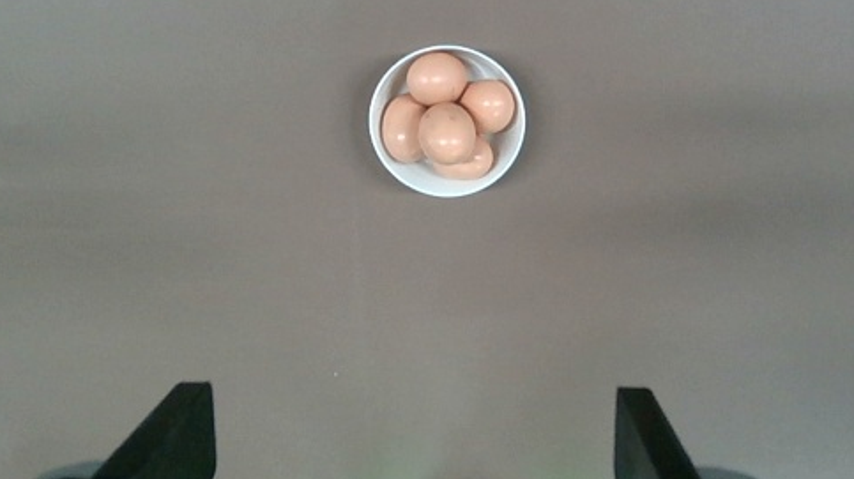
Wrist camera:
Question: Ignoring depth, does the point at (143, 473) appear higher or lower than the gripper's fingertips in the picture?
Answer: lower

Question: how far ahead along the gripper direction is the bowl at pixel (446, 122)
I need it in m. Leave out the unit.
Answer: 0.353

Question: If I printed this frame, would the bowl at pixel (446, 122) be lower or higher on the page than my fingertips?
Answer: higher

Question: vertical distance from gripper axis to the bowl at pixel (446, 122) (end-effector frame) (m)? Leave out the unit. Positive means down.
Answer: -0.042

